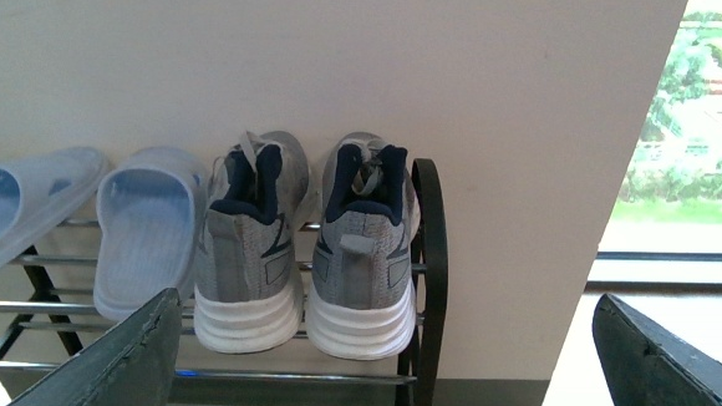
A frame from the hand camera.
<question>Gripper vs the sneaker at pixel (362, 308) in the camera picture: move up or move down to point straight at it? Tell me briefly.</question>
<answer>Down, in its own frame.</answer>
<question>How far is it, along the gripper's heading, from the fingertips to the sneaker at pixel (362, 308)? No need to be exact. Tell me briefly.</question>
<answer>The sneaker at pixel (362, 308) is 0.17 metres ahead.</answer>
